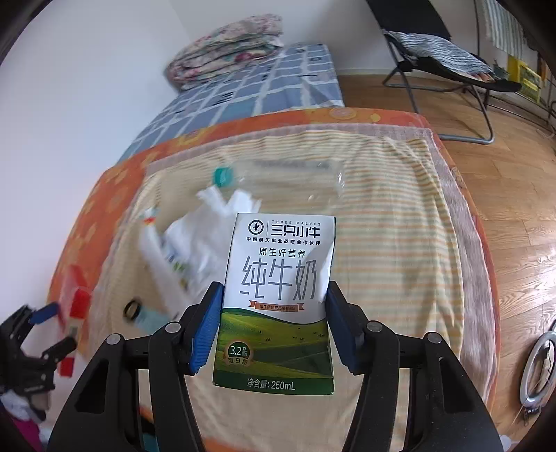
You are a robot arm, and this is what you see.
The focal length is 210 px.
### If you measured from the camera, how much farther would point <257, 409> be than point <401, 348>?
roughly 104 mm

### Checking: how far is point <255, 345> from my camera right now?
roughly 94 mm

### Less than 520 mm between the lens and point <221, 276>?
yep

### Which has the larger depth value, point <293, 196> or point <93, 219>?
point <93, 219>

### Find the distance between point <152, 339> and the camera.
roughly 63 mm

